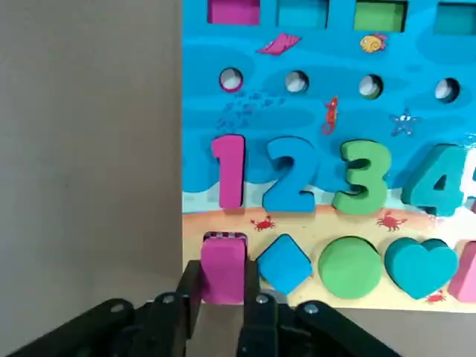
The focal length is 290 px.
The real-world width of the blue diamond is close to 0.027 metres.
The teal heart is roughly 0.037 metres across.
The estimated distance from the teal heart at (421,264) to the blue diamond at (282,261) is 0.074 metres.
The teal heart lies at roughly 0.153 metres from the camera.
The camera's distance to the green circle comes out to 0.154 metres.
Along the camera's viewing axis, the blue diamond is 0.154 metres out.
From the image, the width of the green circle is estimated at 0.034 metres.
